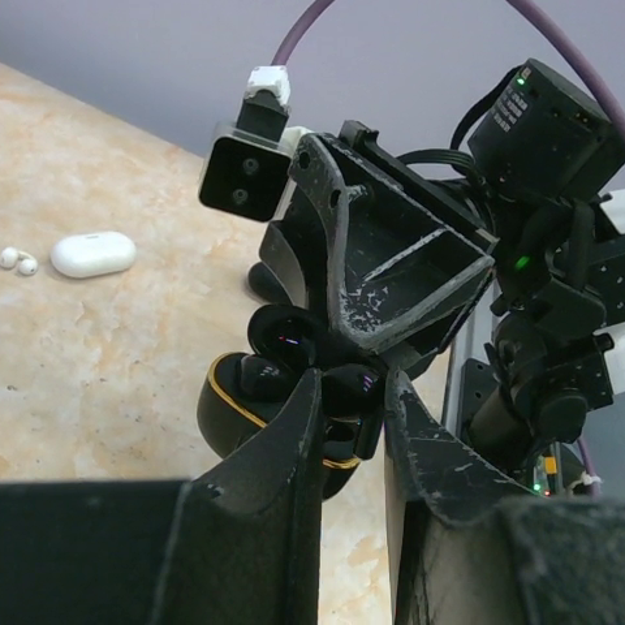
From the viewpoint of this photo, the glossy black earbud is 14.8 centimeters away.
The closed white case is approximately 3.6 centimeters in width.
